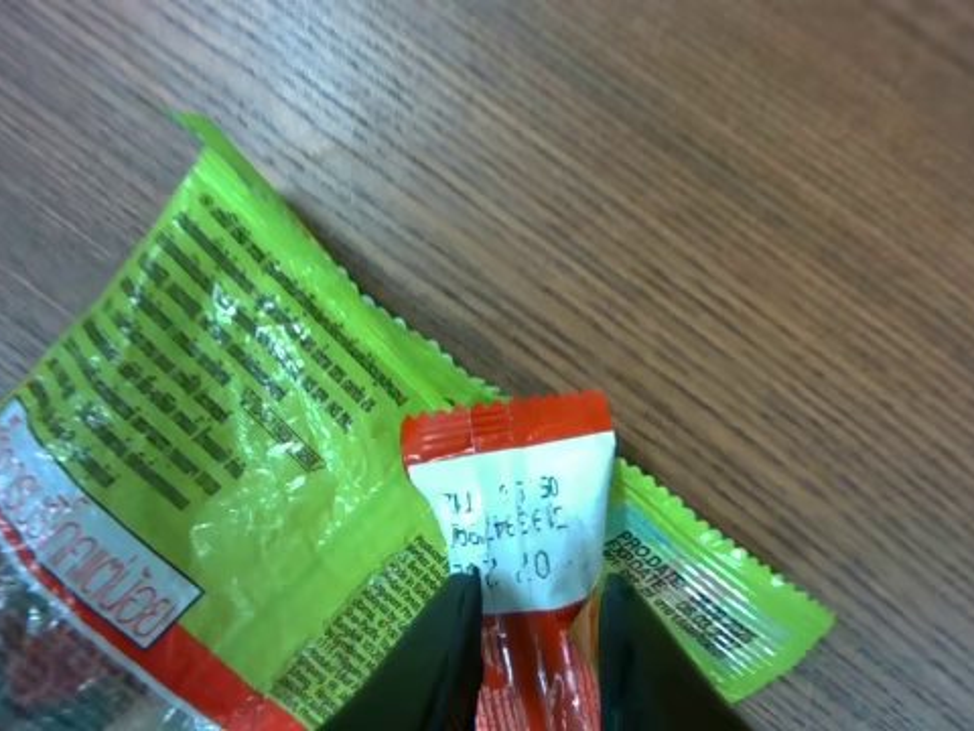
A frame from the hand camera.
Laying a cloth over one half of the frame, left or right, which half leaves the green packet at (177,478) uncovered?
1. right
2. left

1.

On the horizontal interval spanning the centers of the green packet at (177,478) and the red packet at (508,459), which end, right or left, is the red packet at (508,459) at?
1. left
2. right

2.

